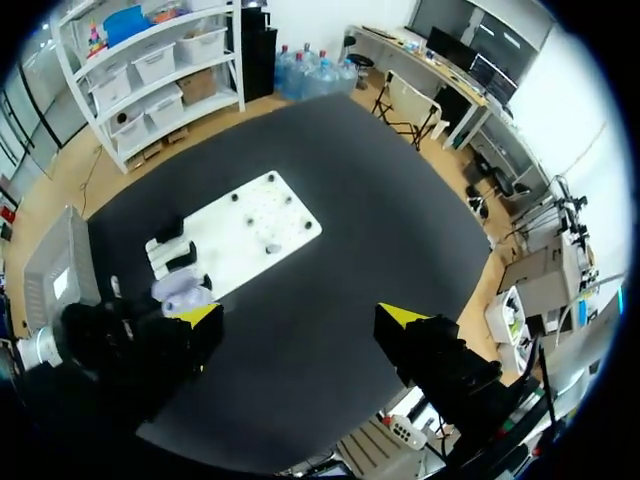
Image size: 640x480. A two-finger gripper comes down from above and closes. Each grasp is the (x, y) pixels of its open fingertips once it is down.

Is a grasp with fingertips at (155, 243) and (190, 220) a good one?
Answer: Yes

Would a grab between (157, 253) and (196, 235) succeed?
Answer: No

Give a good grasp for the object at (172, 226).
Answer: [[170, 223], [176, 244]]

